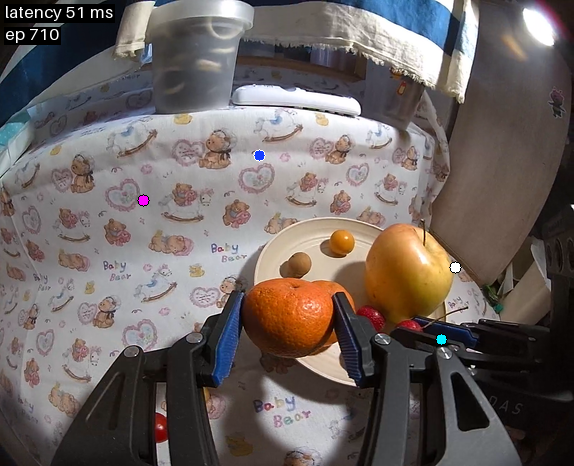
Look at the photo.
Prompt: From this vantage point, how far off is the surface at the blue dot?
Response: approx. 7.8 inches

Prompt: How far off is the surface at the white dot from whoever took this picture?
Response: approx. 10.8 inches

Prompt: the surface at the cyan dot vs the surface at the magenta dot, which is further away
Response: the surface at the magenta dot

